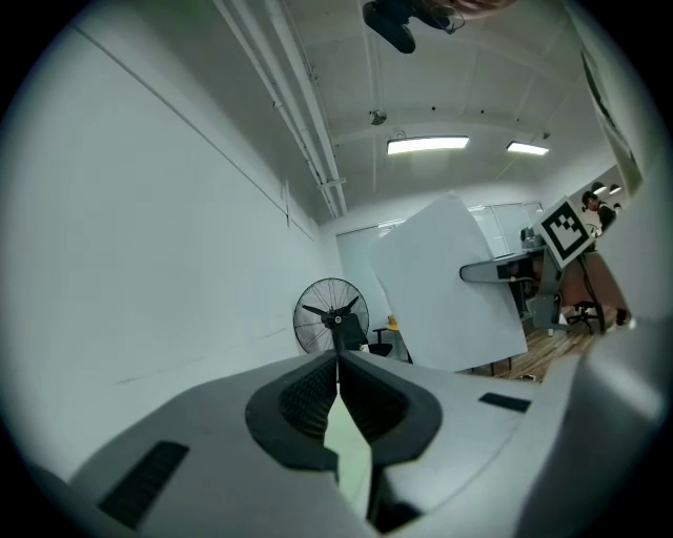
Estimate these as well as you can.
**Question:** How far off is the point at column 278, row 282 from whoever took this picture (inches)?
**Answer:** Estimated at 45.4 in.

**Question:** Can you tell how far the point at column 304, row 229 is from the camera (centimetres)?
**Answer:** It's 202.8 cm away.

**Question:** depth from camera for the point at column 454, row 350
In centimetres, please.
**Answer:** Roughly 20.9 cm from the viewpoint.

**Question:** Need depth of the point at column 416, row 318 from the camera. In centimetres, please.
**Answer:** The point at column 416, row 318 sits about 25.7 cm away.

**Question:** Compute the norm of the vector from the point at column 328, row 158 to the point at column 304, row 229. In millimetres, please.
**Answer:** roughly 920 mm

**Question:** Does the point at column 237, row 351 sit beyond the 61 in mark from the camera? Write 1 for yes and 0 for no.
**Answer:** 0

